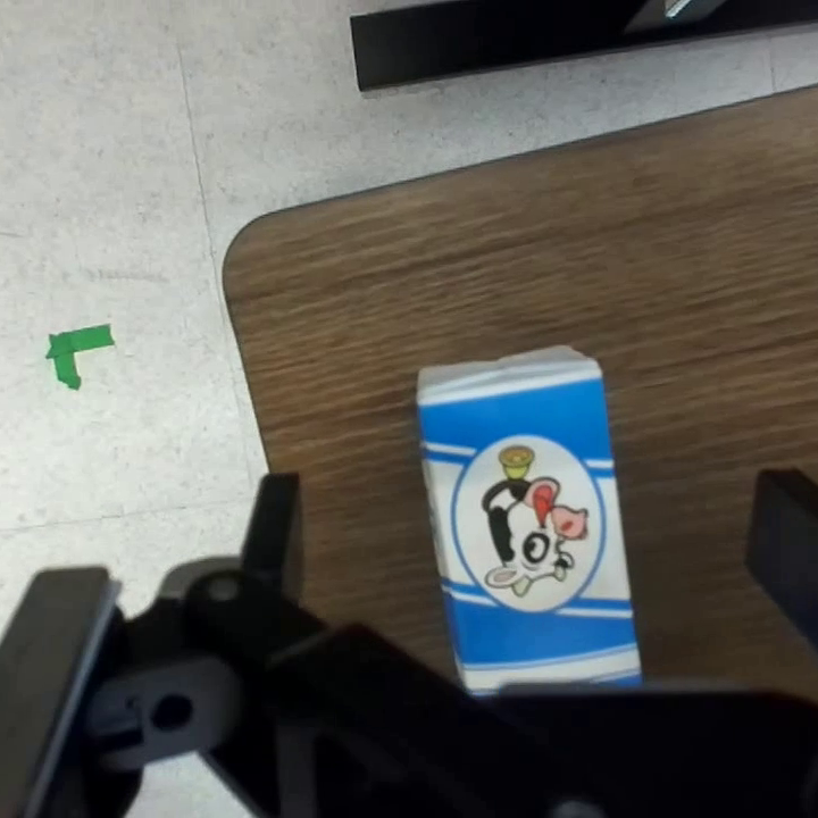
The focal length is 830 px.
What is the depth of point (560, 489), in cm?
16.8
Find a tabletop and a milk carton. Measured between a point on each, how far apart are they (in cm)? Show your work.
Tabletop: at (798, 284), depth ≈ 20.1 cm
Milk carton: at (533, 518), depth ≈ 16.9 cm
Offset across the image ≈ 8.7 cm
Depth offset = 20.1 - 16.9 = 3.2 cm
Total distance = sqrt(offset across the image^2 + depth offset^2) = sqrt(8.7^2 + 3.2^2) = 9.3 cm
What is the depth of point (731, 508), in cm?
21.0
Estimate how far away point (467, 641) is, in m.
0.174
